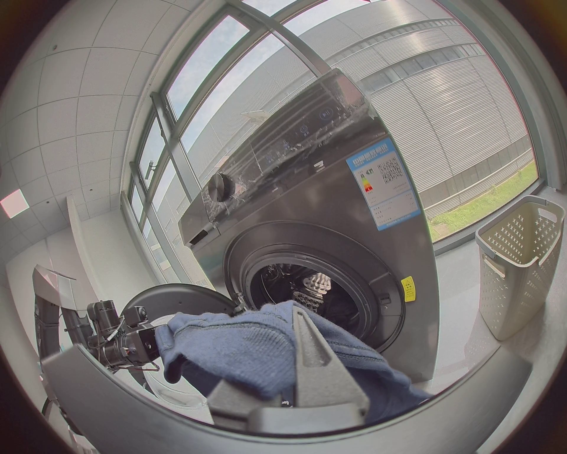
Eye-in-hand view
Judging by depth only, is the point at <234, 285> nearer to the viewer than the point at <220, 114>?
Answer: yes
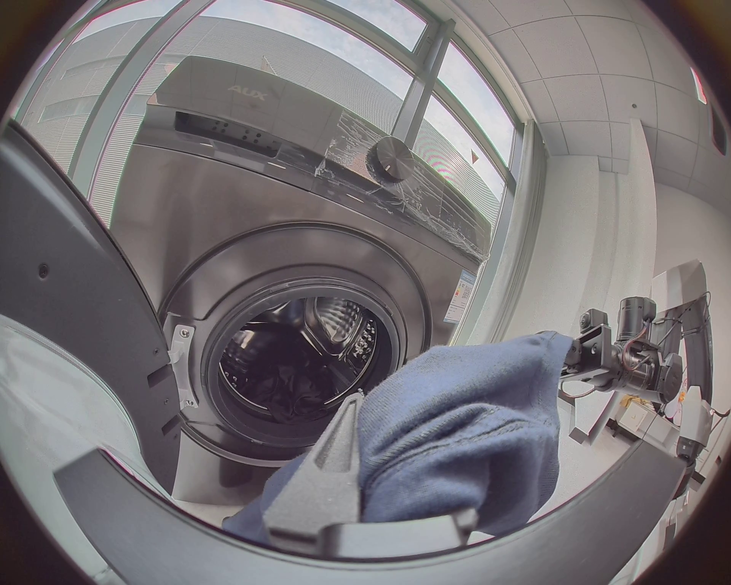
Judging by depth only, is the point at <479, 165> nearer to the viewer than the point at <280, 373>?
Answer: no
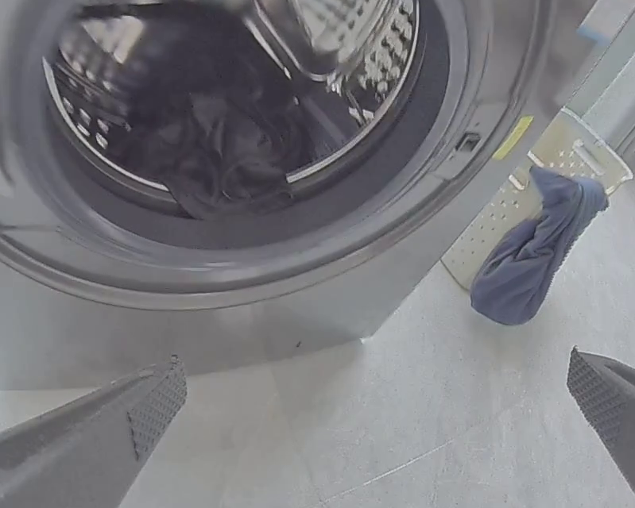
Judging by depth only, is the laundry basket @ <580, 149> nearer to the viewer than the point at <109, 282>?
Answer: no
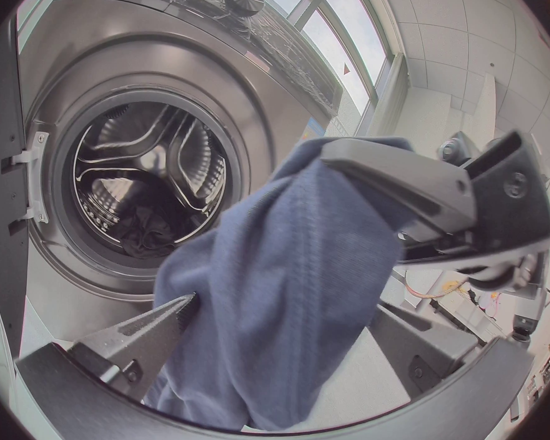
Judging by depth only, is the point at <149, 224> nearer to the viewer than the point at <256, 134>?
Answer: no
